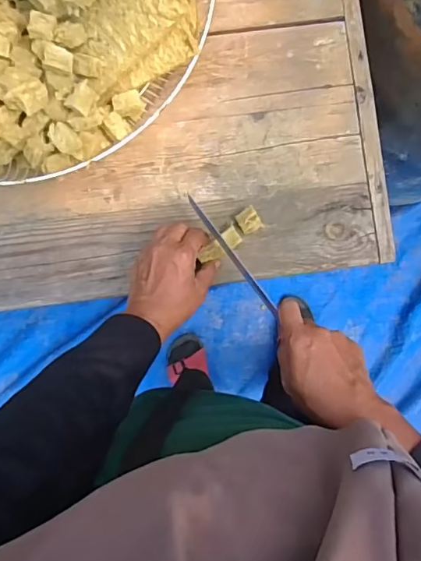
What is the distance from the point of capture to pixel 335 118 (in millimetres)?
534

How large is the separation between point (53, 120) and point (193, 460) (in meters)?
0.35

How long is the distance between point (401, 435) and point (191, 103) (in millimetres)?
402

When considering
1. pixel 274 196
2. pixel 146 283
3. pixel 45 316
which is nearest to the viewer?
pixel 146 283

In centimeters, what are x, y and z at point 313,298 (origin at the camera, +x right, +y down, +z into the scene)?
(27.4, 4.7, 126.0)

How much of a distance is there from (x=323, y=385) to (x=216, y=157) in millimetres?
279

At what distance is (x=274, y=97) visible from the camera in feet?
1.76

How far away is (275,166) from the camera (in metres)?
0.54

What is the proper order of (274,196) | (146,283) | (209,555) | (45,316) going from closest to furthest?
(209,555)
(146,283)
(274,196)
(45,316)

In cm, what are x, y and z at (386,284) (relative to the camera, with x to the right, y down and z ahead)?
(48.1, 1.1, 129.0)

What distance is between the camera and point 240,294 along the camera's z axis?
124.7cm

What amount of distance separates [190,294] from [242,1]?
35.3cm

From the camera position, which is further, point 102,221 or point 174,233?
point 102,221

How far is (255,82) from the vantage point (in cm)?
53.5

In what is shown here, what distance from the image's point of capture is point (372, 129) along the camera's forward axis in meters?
0.53

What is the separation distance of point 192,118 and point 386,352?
95.9 cm

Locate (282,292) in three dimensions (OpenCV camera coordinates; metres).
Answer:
(0.194, 0.031, 1.281)

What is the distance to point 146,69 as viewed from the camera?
0.49 metres

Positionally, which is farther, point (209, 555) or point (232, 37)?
point (232, 37)

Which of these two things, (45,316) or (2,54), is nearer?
(2,54)

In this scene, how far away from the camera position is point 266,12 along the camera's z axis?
53.4cm

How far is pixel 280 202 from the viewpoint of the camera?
0.54 m

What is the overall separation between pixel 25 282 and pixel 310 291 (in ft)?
2.82
